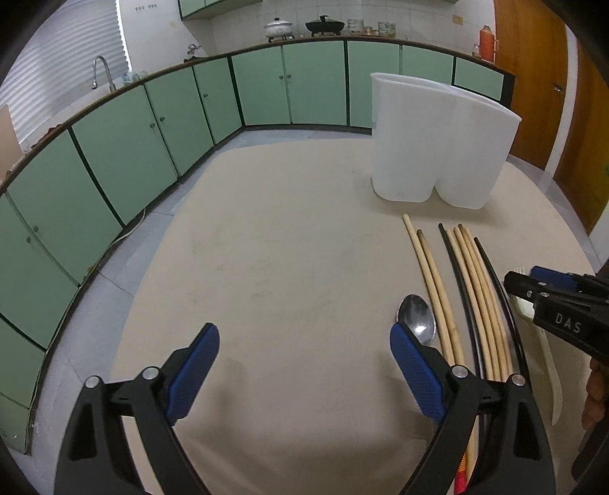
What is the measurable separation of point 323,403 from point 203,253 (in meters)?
0.159

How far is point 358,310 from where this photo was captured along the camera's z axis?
0.152m

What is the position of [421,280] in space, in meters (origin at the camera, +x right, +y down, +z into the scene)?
(0.089, 0.016, 0.161)

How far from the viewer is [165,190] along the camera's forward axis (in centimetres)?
121.8

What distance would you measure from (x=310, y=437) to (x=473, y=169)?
25.7 centimetres

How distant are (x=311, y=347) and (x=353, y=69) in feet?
5.621

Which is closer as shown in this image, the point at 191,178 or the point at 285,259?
the point at 285,259

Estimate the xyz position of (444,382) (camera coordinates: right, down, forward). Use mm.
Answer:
(50, 44, 64)

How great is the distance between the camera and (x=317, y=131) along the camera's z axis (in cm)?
162.8

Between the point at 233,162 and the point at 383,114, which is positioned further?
the point at 233,162

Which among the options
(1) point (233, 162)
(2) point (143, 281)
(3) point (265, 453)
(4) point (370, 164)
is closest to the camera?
(3) point (265, 453)

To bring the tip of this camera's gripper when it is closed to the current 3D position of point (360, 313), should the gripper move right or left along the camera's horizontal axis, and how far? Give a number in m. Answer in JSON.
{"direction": "right", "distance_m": 0.038}

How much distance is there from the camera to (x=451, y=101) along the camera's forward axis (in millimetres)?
125

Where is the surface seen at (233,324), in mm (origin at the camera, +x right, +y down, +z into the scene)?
(-49, 46, 153)

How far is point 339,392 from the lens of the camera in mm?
119

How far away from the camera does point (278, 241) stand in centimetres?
19.8

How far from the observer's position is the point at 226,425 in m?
0.109

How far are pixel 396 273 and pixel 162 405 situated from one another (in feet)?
0.543

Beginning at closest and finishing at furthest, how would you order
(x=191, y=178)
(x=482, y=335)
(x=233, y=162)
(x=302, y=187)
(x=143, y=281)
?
1. (x=482, y=335)
2. (x=143, y=281)
3. (x=302, y=187)
4. (x=233, y=162)
5. (x=191, y=178)

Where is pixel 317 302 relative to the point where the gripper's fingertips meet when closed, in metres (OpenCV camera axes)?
(0.010, -0.005, 0.028)

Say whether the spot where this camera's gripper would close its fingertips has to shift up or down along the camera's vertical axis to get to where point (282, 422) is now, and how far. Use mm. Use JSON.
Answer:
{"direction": "down", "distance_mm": 59}

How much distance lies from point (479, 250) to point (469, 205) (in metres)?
0.062

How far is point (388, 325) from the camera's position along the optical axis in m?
0.142

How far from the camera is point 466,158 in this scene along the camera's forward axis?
168 mm

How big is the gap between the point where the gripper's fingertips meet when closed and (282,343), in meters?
0.026

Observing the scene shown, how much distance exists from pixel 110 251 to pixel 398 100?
4.731ft

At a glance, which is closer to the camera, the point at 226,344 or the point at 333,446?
the point at 333,446
